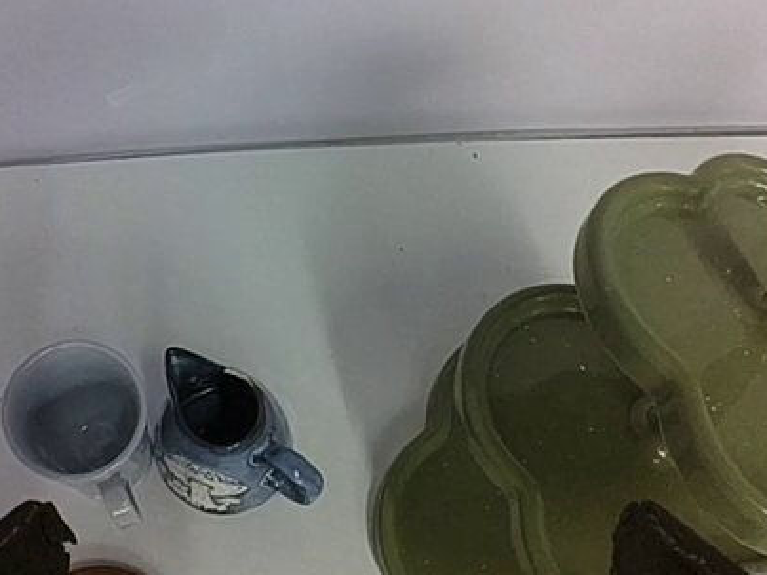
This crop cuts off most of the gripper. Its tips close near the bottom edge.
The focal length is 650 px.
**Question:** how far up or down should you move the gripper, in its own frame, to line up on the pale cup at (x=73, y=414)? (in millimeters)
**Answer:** down 193 mm

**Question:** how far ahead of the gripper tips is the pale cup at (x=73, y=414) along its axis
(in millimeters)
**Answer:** 228 mm

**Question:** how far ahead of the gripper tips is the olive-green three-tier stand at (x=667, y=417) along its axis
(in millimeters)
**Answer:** 92 mm

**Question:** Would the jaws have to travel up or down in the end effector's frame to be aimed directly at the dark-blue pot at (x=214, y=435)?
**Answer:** down

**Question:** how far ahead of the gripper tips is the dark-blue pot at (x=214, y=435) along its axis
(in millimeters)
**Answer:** 218 mm

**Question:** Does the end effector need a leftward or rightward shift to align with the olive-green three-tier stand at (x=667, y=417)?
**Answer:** right

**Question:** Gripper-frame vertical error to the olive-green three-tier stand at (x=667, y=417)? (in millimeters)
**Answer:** down 65 mm

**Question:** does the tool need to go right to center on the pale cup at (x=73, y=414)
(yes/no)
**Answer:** no

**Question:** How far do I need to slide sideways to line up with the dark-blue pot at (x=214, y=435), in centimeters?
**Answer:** left 7.9 cm

